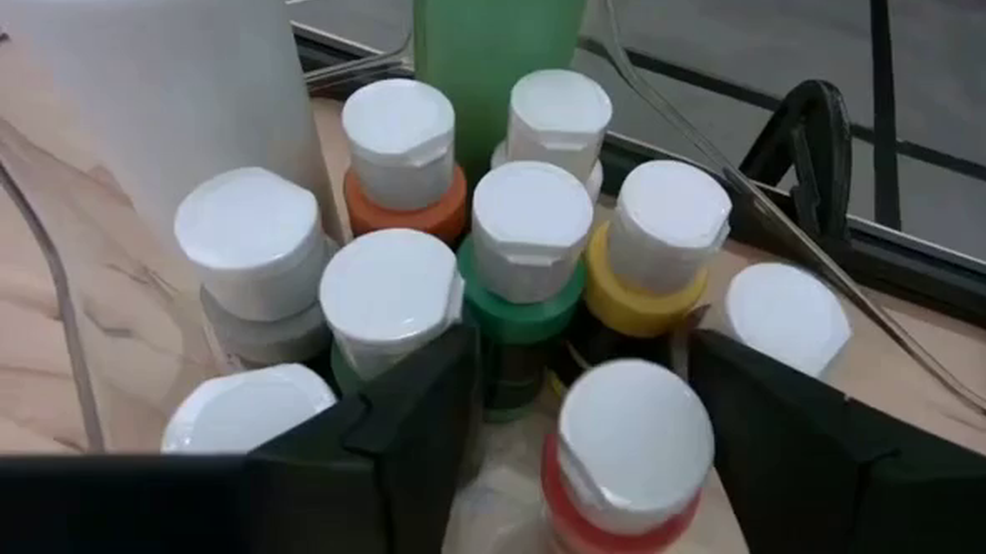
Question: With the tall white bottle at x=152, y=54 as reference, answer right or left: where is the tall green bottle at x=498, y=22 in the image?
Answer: right

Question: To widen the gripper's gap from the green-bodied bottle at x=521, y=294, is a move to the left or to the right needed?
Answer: right

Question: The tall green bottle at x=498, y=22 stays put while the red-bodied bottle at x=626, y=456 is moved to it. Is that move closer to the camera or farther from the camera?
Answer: farther

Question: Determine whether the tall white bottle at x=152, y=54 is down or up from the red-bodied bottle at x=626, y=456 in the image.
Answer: up

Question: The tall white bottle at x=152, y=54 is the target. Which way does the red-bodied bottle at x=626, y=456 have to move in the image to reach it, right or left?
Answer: left

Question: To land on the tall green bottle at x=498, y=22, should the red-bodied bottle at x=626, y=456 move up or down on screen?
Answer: up

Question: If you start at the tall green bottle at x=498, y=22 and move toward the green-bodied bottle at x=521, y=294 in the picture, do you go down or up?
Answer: down

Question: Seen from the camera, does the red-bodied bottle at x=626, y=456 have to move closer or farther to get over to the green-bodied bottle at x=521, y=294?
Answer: farther

